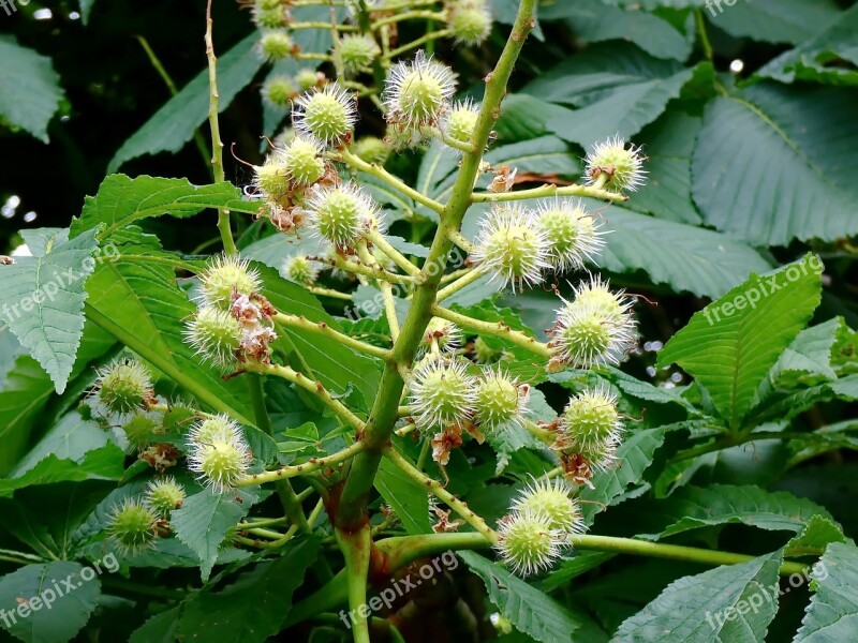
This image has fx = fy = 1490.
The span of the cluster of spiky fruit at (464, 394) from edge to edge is three centimetres.
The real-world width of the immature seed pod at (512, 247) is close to two centimetres.
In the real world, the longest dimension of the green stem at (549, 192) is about four centimetres.
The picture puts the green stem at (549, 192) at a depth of thirty-seven centimetres.
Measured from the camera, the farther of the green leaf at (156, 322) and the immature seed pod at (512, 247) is the green leaf.
